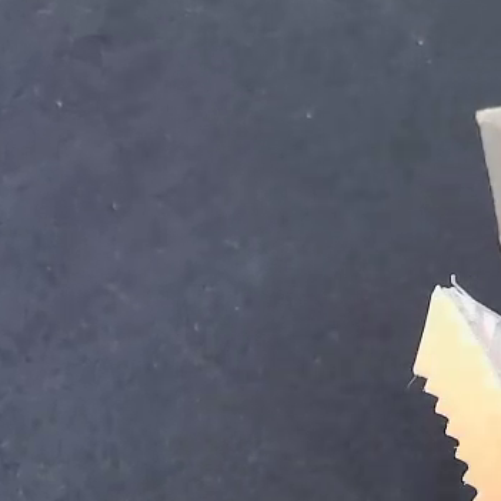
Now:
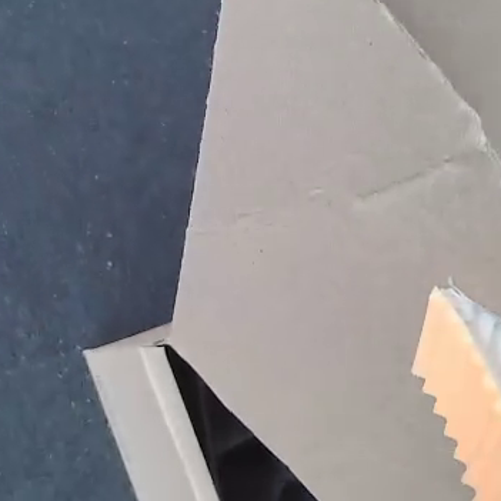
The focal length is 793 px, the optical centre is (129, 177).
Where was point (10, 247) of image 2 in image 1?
[353, 442]
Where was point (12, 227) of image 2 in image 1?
[356, 424]
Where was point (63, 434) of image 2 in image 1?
out of view
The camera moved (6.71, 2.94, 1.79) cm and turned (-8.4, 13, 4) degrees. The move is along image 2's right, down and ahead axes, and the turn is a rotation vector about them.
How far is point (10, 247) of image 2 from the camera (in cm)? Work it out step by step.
Same point in image 1: (353, 442)
Lens distortion: too large to triangulate
Estimated depth ≈ 27.8 cm
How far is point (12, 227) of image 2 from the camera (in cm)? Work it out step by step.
Same point in image 1: (356, 424)
Lens distortion: too large to triangulate
Estimated depth ≈ 28.0 cm
